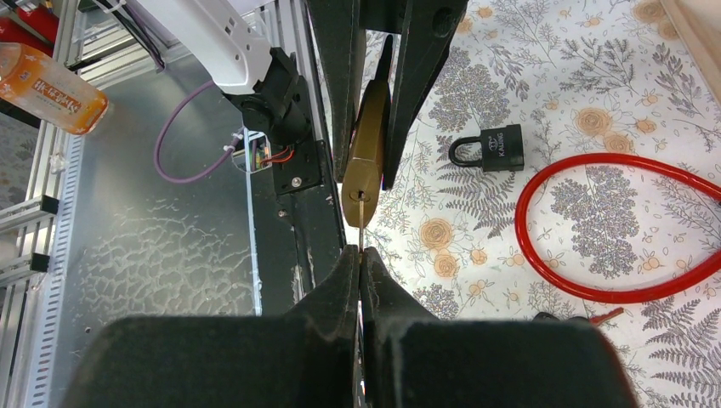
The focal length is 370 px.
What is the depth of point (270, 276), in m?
0.488
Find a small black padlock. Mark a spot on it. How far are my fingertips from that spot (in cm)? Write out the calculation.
Where the fingertips would meet: pixel (362, 253), depth ≈ 14.9 cm
Small black padlock: pixel (502, 140), depth ≈ 44.2 cm
Forward = object depth - fingertip depth = 44.2 - 14.9 = 29.3 cm
Right of the fingertips ≈ 16.7 cm
Down from the fingertips ≈ -10.0 cm
Distance = √(forward² + right² + down²) = √(29.3² + 16.7² + (-10.0)²) = 35.2 cm
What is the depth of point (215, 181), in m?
0.570
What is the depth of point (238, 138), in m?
0.585
